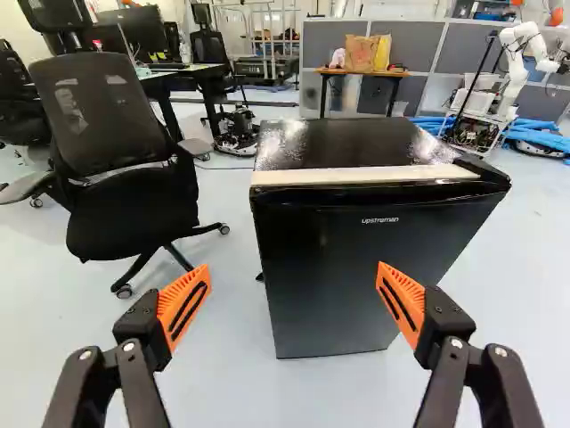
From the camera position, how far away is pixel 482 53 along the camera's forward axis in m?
2.312

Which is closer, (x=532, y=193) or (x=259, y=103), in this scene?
(x=532, y=193)

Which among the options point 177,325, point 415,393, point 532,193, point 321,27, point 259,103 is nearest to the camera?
point 177,325

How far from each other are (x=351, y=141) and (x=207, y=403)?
1.002 metres

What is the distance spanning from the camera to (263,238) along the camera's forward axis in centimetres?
40.6

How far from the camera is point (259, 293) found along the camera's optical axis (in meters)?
1.104

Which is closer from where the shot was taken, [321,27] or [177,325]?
[177,325]

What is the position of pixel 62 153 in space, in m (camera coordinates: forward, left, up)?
(0.754, 0.844, 0.252)

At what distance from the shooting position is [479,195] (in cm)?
37.5

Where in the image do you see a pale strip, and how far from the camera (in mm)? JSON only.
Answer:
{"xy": [356, 175], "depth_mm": 392}

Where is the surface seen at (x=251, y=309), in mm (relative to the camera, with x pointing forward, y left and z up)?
(1037, 205, -425)

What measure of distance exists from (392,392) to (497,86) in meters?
2.998

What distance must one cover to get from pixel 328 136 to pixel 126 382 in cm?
55.0

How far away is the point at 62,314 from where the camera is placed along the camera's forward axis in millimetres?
1028

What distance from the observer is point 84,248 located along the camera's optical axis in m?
0.726

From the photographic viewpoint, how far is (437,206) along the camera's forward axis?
1.264 feet

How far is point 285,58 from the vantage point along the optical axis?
5.220m

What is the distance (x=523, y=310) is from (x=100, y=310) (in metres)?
2.097
